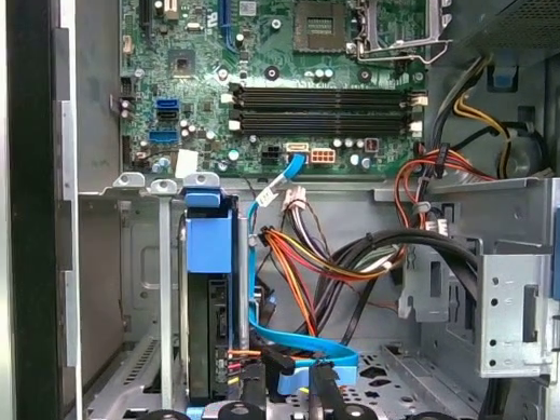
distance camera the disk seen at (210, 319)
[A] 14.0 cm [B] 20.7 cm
[B]
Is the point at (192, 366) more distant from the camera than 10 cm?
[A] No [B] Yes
[B]
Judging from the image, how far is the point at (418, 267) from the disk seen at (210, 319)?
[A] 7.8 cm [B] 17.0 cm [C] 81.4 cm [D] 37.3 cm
[B]
